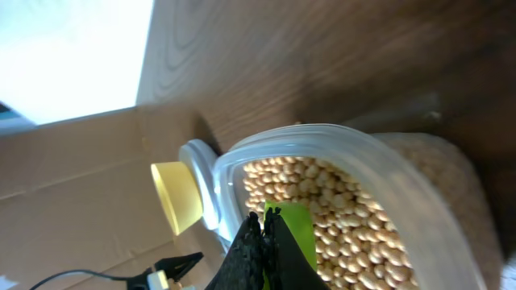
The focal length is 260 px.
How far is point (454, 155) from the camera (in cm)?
10.7
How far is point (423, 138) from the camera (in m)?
0.114
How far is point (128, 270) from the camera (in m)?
1.043
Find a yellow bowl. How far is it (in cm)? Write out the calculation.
Pixel: (174, 181)
Endpoints: (168, 163), (189, 225)
Size in pixels = √((189 - 168)² + (225 - 163)²) = 65 px
Real size ≈ 9.9 cm
Depth = focal length · real size / size in pixels = 260 · 9.9 / 65 = 39.6 cm
